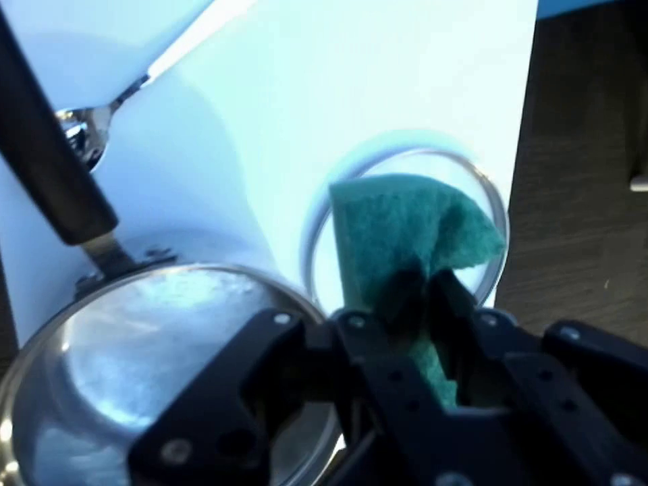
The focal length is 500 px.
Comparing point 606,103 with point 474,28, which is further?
point 606,103

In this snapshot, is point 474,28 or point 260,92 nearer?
point 260,92

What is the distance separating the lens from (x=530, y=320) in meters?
1.376

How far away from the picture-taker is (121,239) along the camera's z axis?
0.308 meters

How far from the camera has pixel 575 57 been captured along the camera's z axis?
1.144 m

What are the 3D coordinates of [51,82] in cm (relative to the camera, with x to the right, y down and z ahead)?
(-14.7, -8.7, 26.9)

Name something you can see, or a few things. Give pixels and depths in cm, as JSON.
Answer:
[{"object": "green sponge", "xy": [380, 229], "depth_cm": 15.6}]

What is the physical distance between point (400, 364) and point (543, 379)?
2.8 cm

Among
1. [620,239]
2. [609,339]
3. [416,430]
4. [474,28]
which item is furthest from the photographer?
[620,239]

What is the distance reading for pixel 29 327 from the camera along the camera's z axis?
30.4cm

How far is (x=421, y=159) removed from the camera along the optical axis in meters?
0.365

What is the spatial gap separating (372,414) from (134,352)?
0.255 meters

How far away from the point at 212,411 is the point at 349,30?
283mm

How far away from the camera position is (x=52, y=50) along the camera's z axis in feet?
0.866

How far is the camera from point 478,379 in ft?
0.396

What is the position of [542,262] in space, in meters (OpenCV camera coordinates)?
(0.580, 0.053, 1.313)

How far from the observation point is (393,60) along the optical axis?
0.334 meters

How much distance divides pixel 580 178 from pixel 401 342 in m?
1.326
